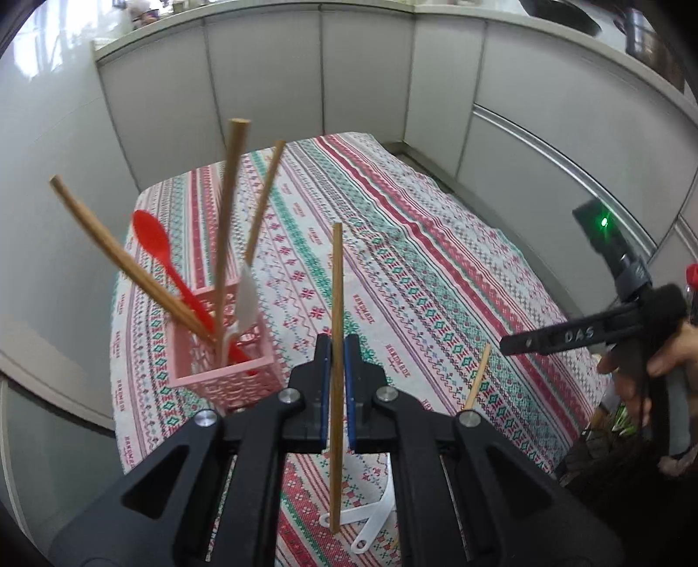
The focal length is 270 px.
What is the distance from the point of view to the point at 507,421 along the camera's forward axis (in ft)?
0.653

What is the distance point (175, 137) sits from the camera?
693 millimetres

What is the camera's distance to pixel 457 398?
220mm

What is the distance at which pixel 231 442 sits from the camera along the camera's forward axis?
61mm

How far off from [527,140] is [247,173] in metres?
0.820

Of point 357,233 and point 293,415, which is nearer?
point 293,415

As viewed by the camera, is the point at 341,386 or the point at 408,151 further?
the point at 408,151

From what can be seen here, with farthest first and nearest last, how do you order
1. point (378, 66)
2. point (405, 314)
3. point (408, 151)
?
point (408, 151) → point (378, 66) → point (405, 314)

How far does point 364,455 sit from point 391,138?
4.105 ft

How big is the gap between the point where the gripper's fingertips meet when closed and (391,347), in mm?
141

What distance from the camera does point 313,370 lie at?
94 millimetres

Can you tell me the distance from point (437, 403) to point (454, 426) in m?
0.184

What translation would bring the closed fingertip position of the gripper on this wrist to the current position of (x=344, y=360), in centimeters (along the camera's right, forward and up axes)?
(0.3, -2.4, 0.0)

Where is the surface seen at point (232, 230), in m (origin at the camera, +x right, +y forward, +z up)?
(-0.153, 0.368, 0.069)

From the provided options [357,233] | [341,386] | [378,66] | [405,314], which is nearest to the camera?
[341,386]

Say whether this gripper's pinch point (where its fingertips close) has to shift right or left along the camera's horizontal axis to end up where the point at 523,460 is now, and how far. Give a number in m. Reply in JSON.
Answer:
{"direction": "right", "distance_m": 0.047}

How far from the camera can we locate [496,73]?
568 mm

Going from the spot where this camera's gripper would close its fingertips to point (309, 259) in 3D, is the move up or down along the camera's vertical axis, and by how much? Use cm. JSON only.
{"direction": "up", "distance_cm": 5.7}

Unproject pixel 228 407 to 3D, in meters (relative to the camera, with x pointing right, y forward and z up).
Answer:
(-0.098, 0.207, -0.117)

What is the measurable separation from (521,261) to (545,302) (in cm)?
7.5

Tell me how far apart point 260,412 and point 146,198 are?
56.7cm

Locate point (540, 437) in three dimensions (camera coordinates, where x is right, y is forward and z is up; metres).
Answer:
(0.212, 0.180, -0.168)

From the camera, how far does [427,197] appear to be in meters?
0.427

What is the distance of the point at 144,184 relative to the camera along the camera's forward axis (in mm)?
730

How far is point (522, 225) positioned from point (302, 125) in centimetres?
89.0

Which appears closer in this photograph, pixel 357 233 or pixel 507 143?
pixel 357 233

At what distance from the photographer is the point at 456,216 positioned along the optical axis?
0.391 meters
